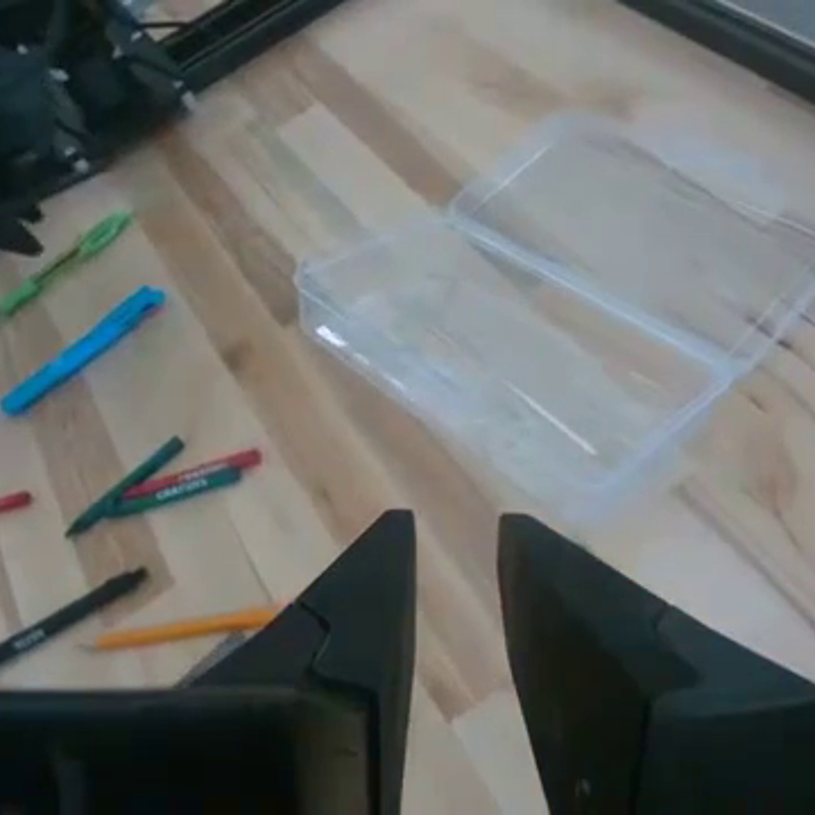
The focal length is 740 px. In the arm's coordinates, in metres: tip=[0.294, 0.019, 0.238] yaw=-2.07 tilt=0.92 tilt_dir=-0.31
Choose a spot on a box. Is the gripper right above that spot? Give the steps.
Box: pixel (569, 340)
Spot straight below the gripper: (551, 742)
Error right in the picture ≈ 0.032 m
Error up in the picture ≈ 0.212 m
Picture right, in the arm's axes = (cos(yaw), sin(yaw)) = (cos(-2.07), sin(-2.07)) = (-0.479, -0.878)
Picture up, in the arm's axes = (-sin(yaw), cos(yaw)) = (0.878, -0.479)
Move = error right * picture right + error up * picture up = 0.032 * (-0.479, -0.878) + 0.212 * (0.878, -0.479) = (0.171, -0.130) m
Goal = tip + move = (0.294, 0.019) + (0.171, -0.130) = (0.465, -0.111) m
Length of the move = sqrt(0.171^2 + (-0.130)^2) = 0.215 m
Lined up (within 0.02 m)? 0.215 >= 0.02, so no
